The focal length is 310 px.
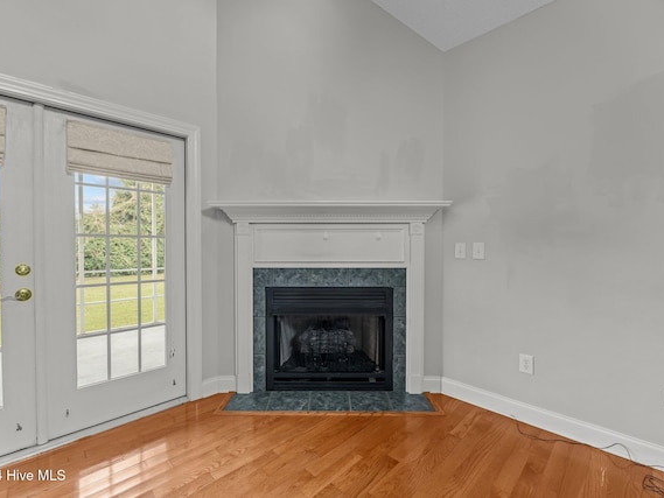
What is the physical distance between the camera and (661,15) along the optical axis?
1.63m

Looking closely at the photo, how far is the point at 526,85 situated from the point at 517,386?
6.73ft

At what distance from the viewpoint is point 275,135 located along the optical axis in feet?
8.07

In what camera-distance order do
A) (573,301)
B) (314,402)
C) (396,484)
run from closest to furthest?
(396,484) < (573,301) < (314,402)

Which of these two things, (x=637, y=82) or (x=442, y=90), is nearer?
(x=637, y=82)

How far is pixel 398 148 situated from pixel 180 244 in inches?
71.9

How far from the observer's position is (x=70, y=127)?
1.86m

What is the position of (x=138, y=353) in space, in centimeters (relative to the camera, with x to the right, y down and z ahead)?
(-134, 72, 216)

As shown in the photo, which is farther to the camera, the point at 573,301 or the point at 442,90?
the point at 442,90

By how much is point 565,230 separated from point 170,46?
2.92m

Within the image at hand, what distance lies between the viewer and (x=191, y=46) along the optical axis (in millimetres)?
2309

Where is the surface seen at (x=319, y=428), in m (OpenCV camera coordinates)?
(-0.08, 1.14, 1.99)

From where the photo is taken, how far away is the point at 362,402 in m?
2.30

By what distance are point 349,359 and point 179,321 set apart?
4.54ft

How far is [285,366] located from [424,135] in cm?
218

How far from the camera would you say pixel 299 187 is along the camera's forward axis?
8.12ft

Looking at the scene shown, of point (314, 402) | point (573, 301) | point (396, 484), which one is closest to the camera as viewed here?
point (396, 484)

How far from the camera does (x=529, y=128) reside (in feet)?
6.88

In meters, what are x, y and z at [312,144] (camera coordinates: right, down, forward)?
(-0.16, -0.83, 2.47)

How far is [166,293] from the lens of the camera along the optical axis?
2.27 m

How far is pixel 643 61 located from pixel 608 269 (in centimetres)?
114

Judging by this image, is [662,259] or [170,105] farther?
[170,105]

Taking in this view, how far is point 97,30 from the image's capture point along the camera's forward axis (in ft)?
6.24
